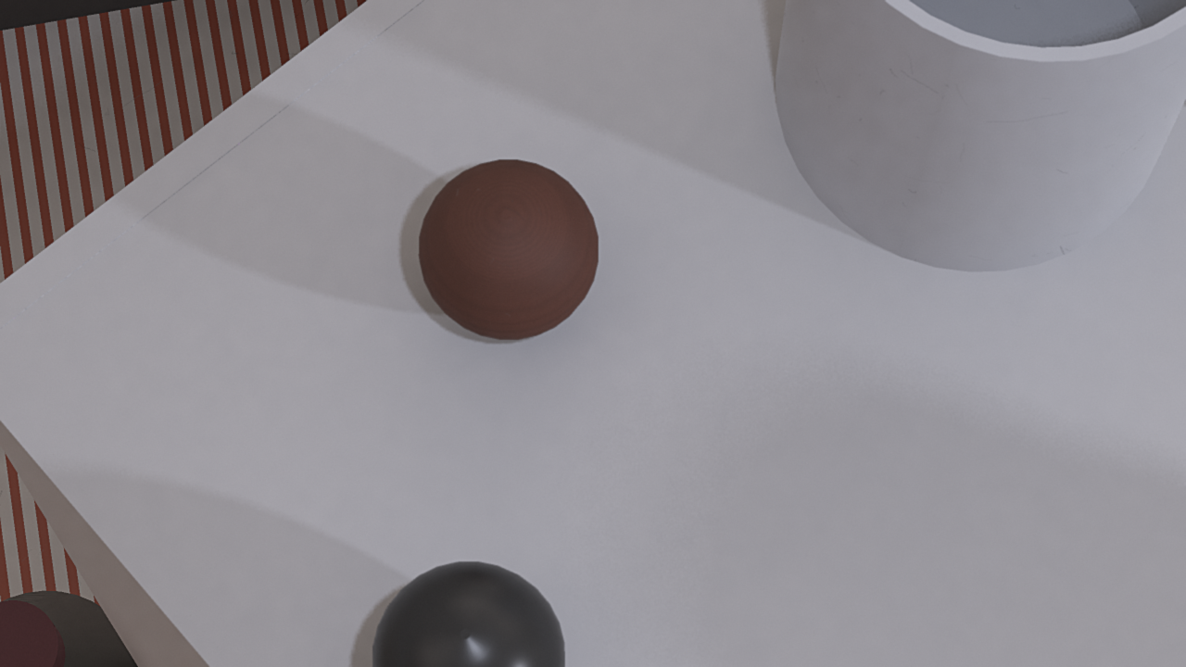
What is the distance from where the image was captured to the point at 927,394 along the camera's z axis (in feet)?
2.128

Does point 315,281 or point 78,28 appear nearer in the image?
point 315,281

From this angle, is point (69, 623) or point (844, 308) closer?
point (844, 308)

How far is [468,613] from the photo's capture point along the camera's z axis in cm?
59.0

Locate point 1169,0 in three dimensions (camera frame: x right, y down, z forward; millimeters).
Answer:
(130, -75, 652)

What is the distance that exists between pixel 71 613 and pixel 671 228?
0.349 m

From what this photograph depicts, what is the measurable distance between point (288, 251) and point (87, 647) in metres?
0.304

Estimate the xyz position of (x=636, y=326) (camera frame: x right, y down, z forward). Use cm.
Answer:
(1.0, -0.2, 65.4)

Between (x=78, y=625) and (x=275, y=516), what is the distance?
0.310m

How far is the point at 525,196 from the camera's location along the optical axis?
0.623 m

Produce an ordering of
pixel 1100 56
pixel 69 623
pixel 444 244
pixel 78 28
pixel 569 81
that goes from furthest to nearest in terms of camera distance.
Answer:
pixel 78 28 → pixel 69 623 → pixel 569 81 → pixel 444 244 → pixel 1100 56

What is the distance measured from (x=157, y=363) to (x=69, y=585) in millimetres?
454

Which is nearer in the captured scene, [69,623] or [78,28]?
[69,623]

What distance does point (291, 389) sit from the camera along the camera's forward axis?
64.9 cm

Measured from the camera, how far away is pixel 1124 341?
0.653 metres

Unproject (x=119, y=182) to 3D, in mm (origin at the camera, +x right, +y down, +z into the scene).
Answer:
(-187, -59, 1141)

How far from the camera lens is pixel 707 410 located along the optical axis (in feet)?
2.123

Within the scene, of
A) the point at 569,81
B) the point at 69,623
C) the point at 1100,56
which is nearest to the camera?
the point at 1100,56

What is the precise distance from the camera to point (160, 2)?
1.167m

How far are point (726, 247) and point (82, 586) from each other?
19.38 inches

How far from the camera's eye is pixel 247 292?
657mm

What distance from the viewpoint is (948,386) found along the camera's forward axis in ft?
2.130

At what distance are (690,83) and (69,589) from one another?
19.26 inches
